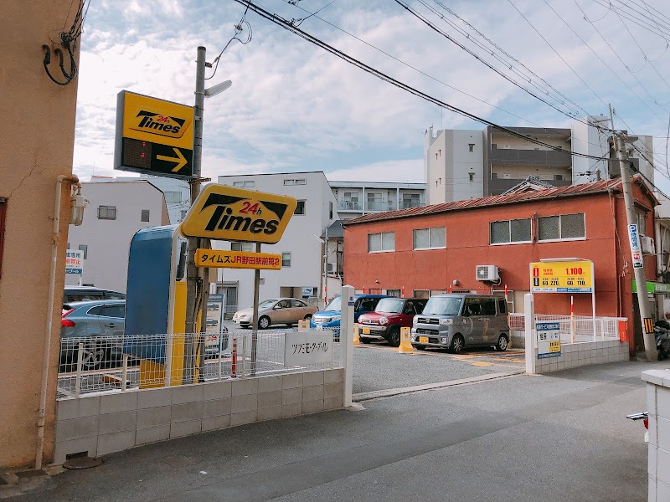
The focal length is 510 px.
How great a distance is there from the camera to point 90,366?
5.56 metres

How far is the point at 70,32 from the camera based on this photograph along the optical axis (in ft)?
18.5

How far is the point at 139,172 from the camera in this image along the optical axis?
23.7ft

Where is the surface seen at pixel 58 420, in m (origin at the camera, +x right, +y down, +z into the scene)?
(-2.87, 1.76, 5.26)

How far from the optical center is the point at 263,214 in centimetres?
755

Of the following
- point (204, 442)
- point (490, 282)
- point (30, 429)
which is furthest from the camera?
point (490, 282)

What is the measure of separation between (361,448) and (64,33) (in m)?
5.84

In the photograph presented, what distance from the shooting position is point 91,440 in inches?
215

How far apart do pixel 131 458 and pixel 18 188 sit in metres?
3.10

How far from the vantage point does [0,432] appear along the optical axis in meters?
5.00

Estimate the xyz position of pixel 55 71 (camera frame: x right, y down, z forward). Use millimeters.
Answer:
(-3074, -1977, 5586)

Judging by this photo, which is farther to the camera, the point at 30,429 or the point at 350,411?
the point at 350,411

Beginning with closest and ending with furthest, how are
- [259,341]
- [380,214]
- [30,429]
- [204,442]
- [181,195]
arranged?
1. [30,429]
2. [204,442]
3. [259,341]
4. [380,214]
5. [181,195]

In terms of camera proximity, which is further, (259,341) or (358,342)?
(358,342)

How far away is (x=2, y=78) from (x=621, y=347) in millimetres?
17831

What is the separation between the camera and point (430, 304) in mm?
17016

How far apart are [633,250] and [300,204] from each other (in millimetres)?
26044

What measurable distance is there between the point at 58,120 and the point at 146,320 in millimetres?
3269

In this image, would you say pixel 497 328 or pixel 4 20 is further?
pixel 497 328

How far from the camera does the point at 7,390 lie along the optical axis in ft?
16.6

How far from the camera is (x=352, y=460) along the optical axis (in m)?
5.69

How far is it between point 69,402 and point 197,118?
4415 mm

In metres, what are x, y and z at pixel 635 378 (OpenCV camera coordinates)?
(7.36, 3.13, 12.45)
